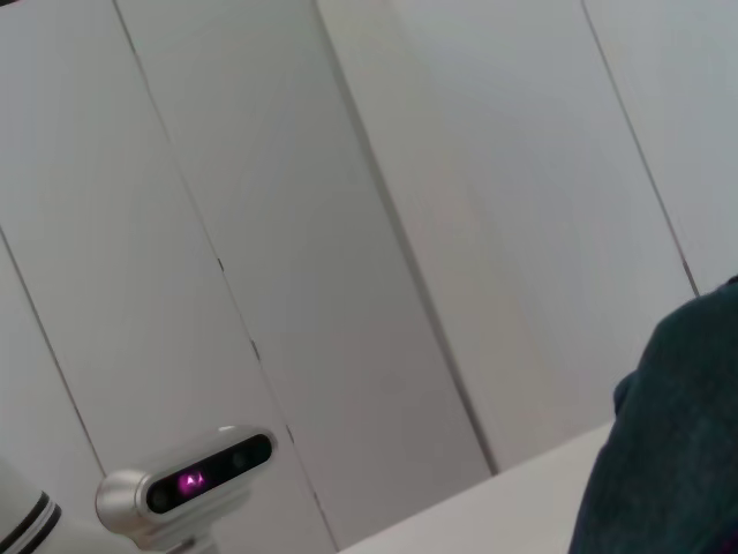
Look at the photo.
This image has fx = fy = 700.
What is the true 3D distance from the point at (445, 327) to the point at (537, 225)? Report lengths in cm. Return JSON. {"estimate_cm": 55.1}
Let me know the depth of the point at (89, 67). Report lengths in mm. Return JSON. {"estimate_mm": 1391}
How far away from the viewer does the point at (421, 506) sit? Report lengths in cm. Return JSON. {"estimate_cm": 144.2}
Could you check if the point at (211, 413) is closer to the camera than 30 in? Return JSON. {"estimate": false}
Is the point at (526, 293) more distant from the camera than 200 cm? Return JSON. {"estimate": false}
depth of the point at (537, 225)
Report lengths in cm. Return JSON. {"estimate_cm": 88.7}
